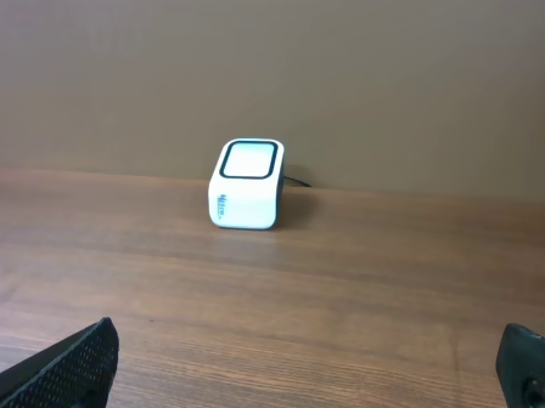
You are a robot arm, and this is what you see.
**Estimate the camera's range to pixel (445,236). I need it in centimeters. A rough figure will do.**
49 centimeters

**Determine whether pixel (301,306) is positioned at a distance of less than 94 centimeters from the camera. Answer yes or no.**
Yes

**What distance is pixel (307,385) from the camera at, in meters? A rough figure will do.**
0.30 meters

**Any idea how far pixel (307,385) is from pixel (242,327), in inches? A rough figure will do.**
3 inches

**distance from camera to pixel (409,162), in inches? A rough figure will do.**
23 inches

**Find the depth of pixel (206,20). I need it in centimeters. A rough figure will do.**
57 centimeters

